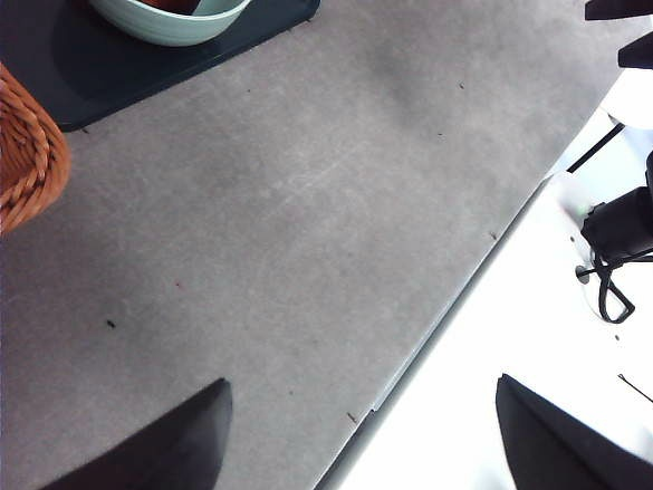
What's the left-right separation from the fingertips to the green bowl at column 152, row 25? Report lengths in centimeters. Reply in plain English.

12.9 cm left, more or less.

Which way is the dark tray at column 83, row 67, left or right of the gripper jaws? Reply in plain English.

That's left.

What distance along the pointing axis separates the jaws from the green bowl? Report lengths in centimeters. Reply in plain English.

It's 23.3 cm.

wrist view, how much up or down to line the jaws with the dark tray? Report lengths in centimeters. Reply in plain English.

It's 7.8 cm up.

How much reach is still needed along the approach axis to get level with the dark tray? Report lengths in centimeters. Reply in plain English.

24.0 cm or so.

